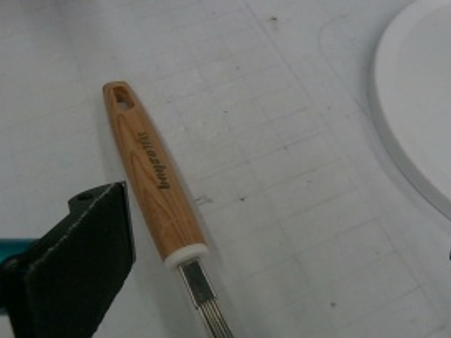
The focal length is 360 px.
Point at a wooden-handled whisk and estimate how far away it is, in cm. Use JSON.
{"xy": [150, 166], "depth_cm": 17.4}
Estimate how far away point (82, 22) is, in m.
0.25
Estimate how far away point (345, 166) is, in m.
0.20
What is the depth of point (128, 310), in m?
0.16
